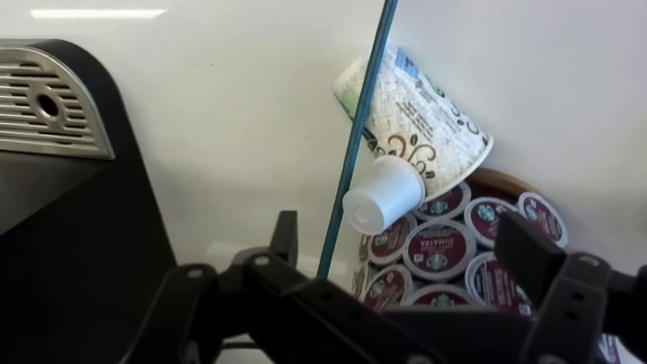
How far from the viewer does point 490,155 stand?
33.7 cm

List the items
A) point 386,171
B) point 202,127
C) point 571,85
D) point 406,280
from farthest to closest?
point 202,127 → point 571,85 → point 386,171 → point 406,280

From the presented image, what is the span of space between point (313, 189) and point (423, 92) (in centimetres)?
17.7

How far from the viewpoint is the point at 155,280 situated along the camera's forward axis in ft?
1.670

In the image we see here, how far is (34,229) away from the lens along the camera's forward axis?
0.329 metres

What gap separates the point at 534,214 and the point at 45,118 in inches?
19.36

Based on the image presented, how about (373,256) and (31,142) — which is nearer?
(373,256)

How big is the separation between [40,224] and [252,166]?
7.92 inches

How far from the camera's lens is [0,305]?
309 millimetres

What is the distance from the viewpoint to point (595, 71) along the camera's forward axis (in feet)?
0.927

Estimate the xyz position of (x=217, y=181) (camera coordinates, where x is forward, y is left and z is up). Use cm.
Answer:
(44.1, 12.9, 0.2)

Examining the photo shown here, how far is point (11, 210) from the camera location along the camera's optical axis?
331 millimetres

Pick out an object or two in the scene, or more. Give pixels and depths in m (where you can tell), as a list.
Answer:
- teal cable (354, 141)
- capsule (391, 192): 0.256 m

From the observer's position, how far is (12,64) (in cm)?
37.8

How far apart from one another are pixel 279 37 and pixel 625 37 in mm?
265

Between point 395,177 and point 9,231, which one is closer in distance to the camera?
point 395,177

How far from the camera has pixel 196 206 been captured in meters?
0.473

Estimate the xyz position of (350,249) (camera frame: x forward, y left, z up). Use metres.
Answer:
(0.439, -0.029, -0.078)
